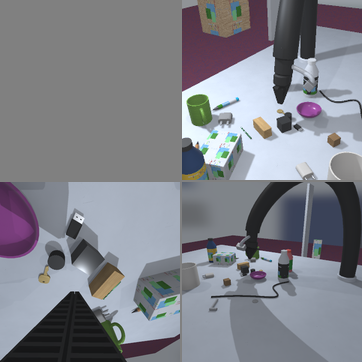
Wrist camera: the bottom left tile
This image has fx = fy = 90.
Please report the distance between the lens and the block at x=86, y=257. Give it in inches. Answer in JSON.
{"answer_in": 5.1}
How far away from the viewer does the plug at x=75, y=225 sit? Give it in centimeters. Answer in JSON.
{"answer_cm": 12.7}
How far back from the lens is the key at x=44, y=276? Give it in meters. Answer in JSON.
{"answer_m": 0.165}
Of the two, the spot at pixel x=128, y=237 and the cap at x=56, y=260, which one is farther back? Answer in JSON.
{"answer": "spot at pixel x=128, y=237"}
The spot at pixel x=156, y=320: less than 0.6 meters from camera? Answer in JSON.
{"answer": true}
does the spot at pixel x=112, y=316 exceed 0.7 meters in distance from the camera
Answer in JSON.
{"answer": false}
